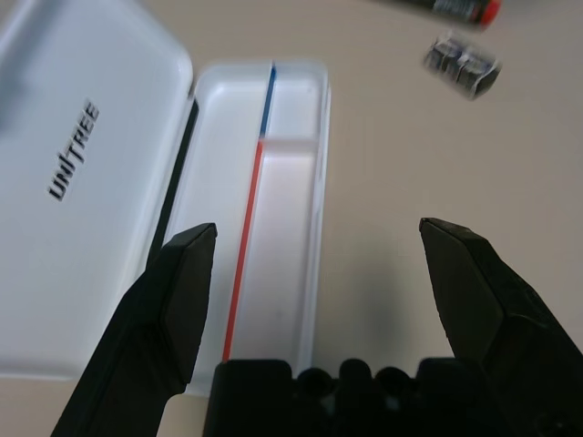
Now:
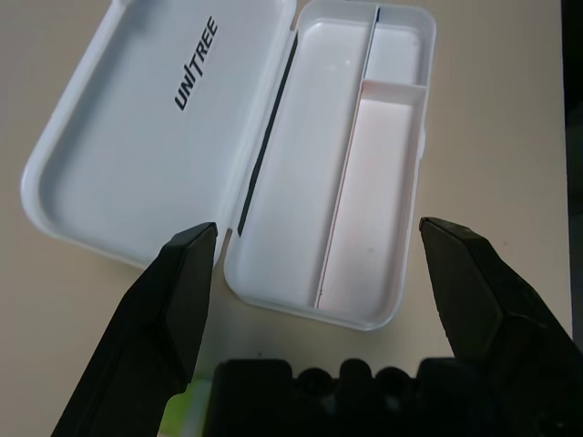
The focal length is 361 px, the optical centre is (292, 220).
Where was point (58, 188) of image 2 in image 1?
hidden
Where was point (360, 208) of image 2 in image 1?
hidden
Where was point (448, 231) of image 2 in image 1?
on the gripper
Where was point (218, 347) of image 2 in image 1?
out of view
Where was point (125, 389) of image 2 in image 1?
on the gripper
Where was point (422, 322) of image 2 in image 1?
out of view
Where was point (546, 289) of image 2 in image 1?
out of view
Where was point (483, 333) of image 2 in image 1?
on the gripper
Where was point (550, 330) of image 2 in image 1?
on the gripper
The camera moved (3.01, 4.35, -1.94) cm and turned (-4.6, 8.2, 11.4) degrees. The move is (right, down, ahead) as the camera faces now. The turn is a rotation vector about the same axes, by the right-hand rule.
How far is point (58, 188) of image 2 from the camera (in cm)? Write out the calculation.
Same point in image 1: hidden, so can't triangulate
Depth by eye ≈ 11.4 cm
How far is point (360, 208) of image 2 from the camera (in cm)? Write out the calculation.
Same point in image 1: hidden, so can't triangulate
Depth by eye ≈ 18.4 cm
